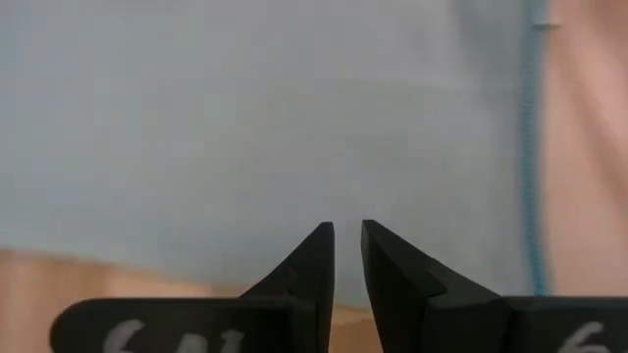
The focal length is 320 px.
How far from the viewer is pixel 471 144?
138mm

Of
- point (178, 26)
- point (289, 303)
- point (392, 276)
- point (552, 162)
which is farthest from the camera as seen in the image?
point (178, 26)

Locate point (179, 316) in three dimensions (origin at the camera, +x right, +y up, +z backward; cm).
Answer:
(-1.5, -1.5, -3.5)

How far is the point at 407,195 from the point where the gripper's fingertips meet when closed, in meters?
0.04

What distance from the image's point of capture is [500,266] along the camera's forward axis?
0.12m

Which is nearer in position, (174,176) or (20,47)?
(174,176)

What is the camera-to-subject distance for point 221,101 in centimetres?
15.1

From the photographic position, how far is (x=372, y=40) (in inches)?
6.11

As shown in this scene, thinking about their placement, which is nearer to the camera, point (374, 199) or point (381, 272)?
point (381, 272)

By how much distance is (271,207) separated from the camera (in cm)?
13.6

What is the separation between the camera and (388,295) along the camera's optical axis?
77 millimetres

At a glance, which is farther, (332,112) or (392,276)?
(332,112)

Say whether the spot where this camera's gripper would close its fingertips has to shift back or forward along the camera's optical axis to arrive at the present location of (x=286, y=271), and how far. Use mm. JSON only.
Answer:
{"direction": "back", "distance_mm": 41}

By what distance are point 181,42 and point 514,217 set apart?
17.6cm

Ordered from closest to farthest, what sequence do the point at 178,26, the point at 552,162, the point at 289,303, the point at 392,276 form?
the point at 289,303 → the point at 392,276 → the point at 552,162 → the point at 178,26

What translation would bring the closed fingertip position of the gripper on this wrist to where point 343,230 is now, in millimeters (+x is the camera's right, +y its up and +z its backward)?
(1, -2, -22)

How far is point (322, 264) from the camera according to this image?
0.07 metres

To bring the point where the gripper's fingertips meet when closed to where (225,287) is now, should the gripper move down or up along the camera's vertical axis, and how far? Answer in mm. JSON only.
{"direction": "down", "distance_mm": 25}

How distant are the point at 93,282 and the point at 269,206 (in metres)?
0.08

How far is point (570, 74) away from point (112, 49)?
22.4 cm

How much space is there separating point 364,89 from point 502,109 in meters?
0.06

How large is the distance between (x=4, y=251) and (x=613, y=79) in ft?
0.92

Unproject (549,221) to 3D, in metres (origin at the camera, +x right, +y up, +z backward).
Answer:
(0.094, -0.017, -0.127)

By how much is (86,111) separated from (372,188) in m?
0.14

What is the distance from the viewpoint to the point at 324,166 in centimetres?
13.9

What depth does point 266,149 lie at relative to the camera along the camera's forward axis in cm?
14.3

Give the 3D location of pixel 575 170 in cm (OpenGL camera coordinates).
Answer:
(10.9, 0.4, -13.2)
